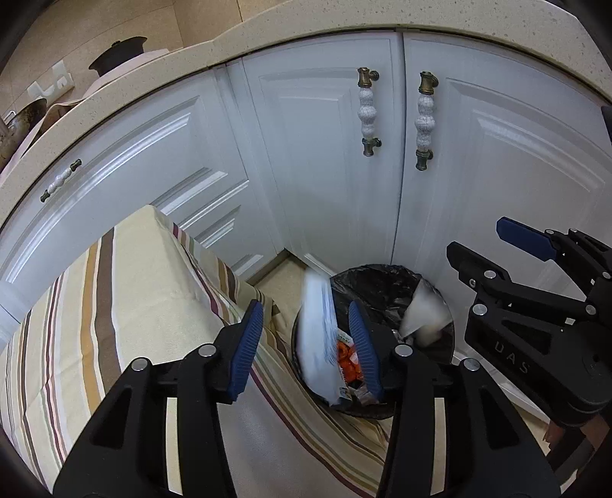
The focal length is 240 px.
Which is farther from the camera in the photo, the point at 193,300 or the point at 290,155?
the point at 290,155

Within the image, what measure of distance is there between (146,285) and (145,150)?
349 mm

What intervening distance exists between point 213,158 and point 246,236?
0.866ft

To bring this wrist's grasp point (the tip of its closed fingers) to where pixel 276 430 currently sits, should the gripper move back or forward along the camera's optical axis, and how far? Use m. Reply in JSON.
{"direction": "back", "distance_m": 0.022}

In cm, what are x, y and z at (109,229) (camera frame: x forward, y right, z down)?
(37.2, -42.4, -3.9)

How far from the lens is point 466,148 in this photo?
202 mm

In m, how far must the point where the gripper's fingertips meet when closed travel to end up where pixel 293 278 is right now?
0.742

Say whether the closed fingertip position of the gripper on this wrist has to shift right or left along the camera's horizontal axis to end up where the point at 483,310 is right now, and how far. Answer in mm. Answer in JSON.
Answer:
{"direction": "right", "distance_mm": 74}

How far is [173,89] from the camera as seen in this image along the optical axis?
34.1 cm

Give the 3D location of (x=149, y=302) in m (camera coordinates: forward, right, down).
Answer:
(0.165, -0.135, 0.047)

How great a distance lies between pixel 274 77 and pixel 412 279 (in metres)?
0.439

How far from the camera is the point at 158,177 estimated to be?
0.420 meters

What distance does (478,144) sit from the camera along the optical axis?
0.188m

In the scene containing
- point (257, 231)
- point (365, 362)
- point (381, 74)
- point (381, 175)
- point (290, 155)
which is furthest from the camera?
point (257, 231)

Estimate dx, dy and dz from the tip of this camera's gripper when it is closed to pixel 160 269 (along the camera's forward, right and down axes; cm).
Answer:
(6.1, -13.9, -1.4)

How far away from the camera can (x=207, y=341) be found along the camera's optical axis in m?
0.145

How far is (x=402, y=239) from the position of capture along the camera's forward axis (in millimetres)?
378

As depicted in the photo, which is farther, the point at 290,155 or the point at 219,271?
the point at 290,155

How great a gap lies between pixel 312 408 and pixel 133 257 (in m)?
0.266

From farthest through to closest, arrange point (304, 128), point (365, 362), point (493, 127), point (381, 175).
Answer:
point (304, 128)
point (381, 175)
point (493, 127)
point (365, 362)

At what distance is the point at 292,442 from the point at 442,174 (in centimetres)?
30.9

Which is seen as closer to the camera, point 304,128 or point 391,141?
point 391,141

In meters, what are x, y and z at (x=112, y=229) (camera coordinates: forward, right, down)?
(0.273, -0.301, -0.028)

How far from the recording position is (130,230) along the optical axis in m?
0.254

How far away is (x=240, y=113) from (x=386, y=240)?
431 mm

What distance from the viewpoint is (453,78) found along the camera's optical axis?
0.523 feet

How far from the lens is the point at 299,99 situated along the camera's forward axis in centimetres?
33.6
